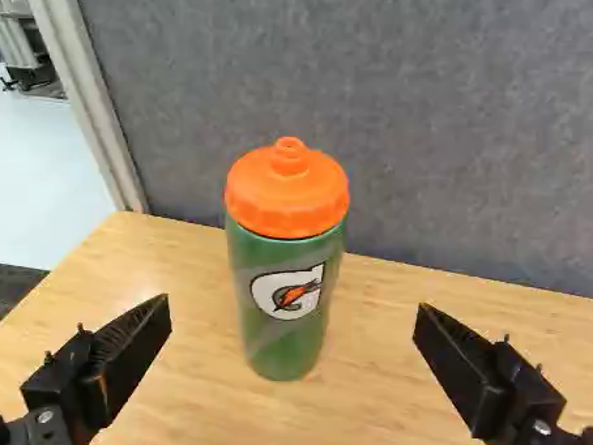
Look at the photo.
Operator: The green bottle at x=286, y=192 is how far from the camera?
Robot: approx. 0.158 m
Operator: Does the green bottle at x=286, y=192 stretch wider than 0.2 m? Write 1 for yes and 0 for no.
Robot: 0
